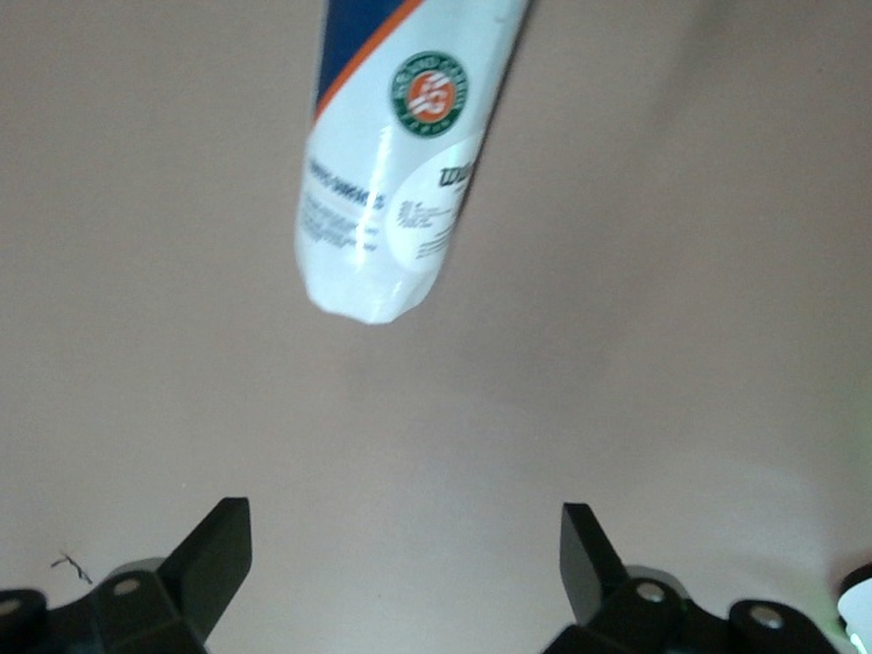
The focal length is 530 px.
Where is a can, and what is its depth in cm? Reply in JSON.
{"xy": [413, 68], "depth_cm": 17.9}
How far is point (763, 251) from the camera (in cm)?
28.7
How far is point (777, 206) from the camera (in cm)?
27.0
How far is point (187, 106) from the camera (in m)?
0.271
